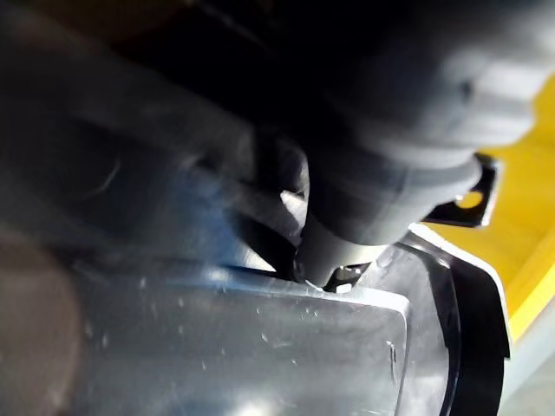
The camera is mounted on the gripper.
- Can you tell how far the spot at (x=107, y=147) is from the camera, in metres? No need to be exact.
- 0.08 metres
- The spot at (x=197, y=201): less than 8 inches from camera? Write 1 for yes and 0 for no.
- 1
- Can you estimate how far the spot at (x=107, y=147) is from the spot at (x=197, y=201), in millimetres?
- 30 millimetres
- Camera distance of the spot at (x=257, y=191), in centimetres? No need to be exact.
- 10 centimetres
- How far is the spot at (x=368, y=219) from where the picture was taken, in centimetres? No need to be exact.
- 7 centimetres
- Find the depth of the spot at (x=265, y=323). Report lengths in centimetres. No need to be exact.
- 11 centimetres
